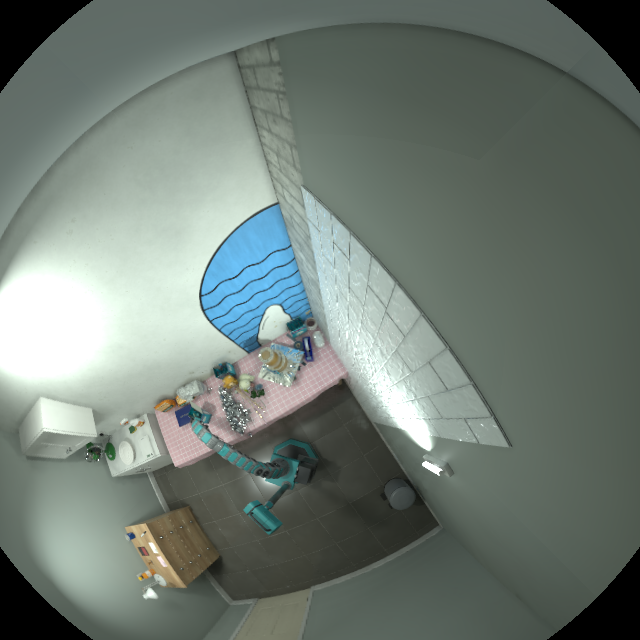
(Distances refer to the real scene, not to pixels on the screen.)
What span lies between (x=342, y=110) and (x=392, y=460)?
8.782 feet

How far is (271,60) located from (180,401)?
2244 millimetres

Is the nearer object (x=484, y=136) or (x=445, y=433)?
(x=484, y=136)

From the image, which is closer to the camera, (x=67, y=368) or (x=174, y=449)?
(x=67, y=368)

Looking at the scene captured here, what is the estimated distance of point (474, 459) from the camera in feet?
1.45

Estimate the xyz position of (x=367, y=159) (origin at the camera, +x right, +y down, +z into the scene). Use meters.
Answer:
(0.070, -0.236, 0.288)

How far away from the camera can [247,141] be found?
0.60 metres

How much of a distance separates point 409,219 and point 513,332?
203 mm

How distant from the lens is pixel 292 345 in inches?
75.68

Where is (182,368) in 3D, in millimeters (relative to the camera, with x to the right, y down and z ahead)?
(-1016, 358, 1519)

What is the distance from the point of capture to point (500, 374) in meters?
0.26

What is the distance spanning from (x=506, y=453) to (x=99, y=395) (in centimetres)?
214.2

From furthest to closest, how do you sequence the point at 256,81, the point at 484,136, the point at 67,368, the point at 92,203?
the point at 67,368
the point at 92,203
the point at 256,81
the point at 484,136

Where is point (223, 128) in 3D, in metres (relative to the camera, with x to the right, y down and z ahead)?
(-0.301, -0.596, 0.522)

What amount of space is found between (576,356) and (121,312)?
137.3 centimetres

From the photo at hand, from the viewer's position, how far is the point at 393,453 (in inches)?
80.78

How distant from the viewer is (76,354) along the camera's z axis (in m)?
0.77

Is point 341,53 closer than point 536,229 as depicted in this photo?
No

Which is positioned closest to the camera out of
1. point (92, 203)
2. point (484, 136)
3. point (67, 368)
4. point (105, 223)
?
point (484, 136)

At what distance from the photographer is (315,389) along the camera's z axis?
176.6 centimetres

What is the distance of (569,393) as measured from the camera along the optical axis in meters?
0.15

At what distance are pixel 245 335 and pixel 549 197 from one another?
1724 millimetres

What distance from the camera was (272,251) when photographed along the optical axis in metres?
1.13
